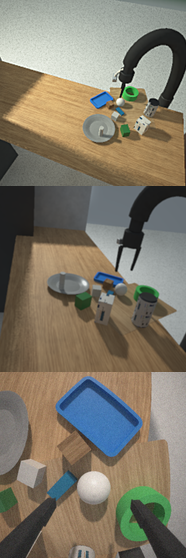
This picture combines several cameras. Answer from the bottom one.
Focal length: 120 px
Input: how far the ball from gripper fingers
Tell me briefly.
Output: roughly 6.2 centimetres
Input: The tray: still ahead of the fingertips after they advance 20 centimetres in the direction they face? True or false?
Output: False.
Input: how much sideways and how much vertical for the gripper to target the plate
Answer in a sentence.
Output: Shift 20.5 centimetres to the left and 9.1 centimetres up.
